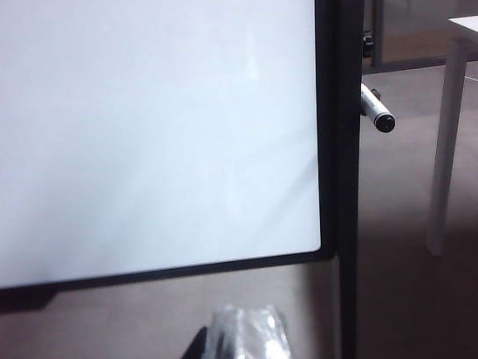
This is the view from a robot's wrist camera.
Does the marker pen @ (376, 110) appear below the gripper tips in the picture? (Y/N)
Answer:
N.
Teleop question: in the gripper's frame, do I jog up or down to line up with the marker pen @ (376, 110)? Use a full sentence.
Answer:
In the gripper's own frame, pointing straight at the marker pen @ (376, 110) requires the gripper to move down.
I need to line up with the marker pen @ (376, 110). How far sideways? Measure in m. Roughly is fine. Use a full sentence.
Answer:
The off-center distance of the marker pen @ (376, 110) from the gripper centerline is 0.11 metres right.
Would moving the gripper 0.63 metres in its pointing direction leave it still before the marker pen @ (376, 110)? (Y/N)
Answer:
N
